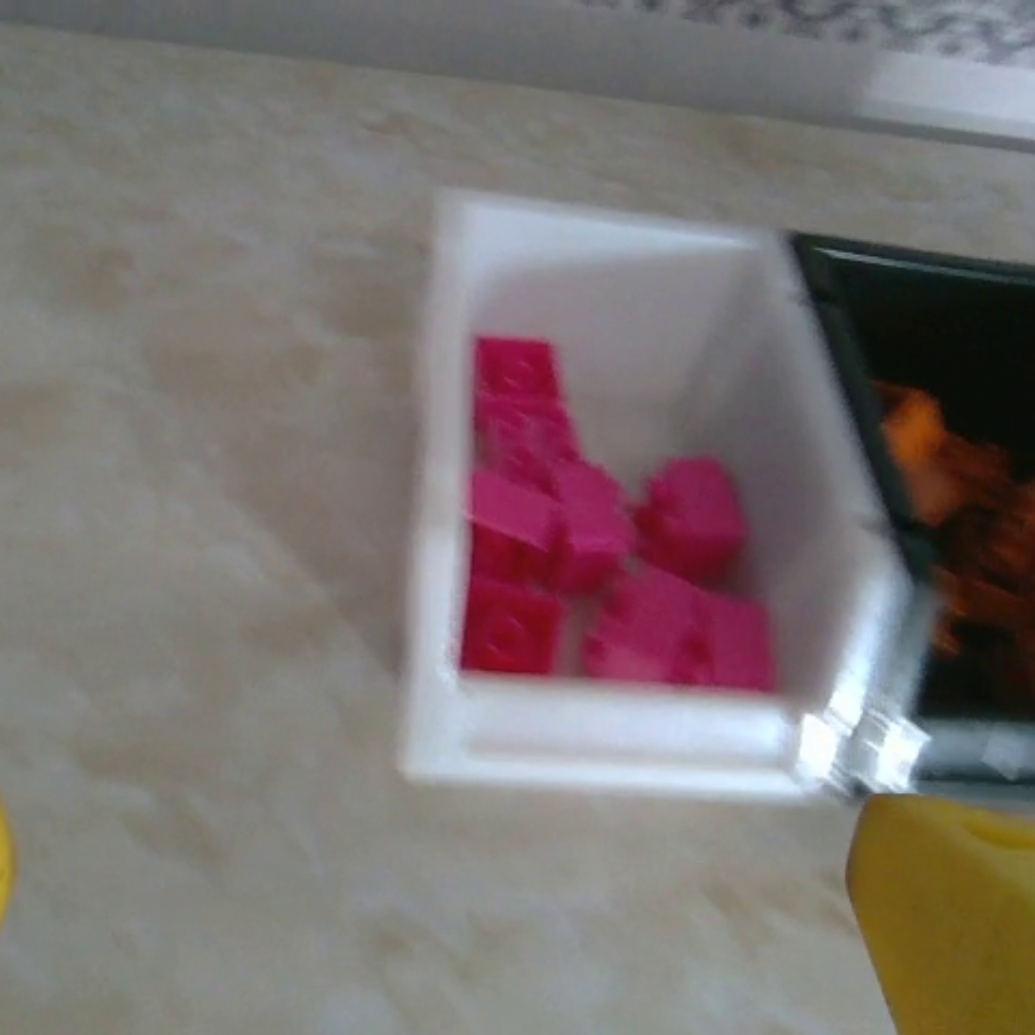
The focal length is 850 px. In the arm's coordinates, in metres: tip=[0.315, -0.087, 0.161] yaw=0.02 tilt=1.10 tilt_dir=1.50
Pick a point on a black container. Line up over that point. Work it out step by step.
Black container: pixel (1018, 346)
Where the gripper would land: (328, 1010)
Gap right in the image ≈ 0.236 m
Gap up in the image ≈ 0.212 m
Image right, in the arm's axes = (cos(yaw), sin(yaw)) = (cos(0.02), sin(0.02)) = (1.000, 0.020)
Image up, in the arm's axes = (-sin(yaw), cos(yaw)) = (-0.020, 1.000)
Move = gap right * image right + gap up * image up = 0.236 * (1.000, 0.020) + 0.212 * (-0.020, 1.000) = (0.232, 0.217) m
Goal = tip + move = (0.315, -0.087) + (0.232, 0.217) = (0.547, 0.130) m
Length of the move = sqrt(0.232^2 + 0.217^2) = 0.318 m
Lined up before moving (within 0.02 m)? 0.318 >= 0.02, so no
